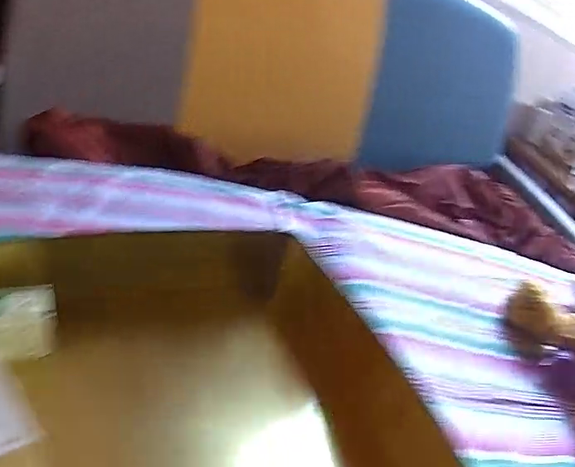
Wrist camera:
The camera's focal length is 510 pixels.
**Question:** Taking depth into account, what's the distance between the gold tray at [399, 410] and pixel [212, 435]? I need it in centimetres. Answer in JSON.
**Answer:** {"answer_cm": 10.5}

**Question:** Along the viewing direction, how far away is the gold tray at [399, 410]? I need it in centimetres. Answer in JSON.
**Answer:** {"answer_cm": 26.5}

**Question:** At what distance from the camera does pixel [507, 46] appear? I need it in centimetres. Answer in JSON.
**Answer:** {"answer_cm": 109.5}

